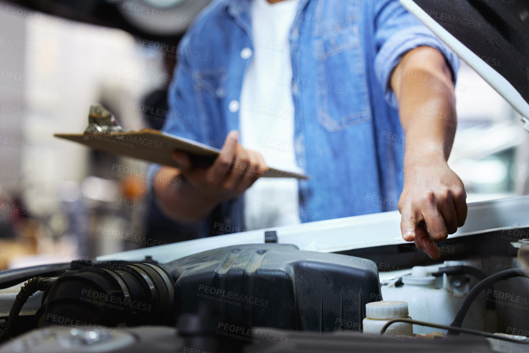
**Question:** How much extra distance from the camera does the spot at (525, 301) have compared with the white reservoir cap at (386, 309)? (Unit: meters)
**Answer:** roughly 0.135 meters

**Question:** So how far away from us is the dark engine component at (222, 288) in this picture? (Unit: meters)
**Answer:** roughly 0.720 meters

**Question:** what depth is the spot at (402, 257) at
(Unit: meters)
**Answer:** roughly 0.880 meters

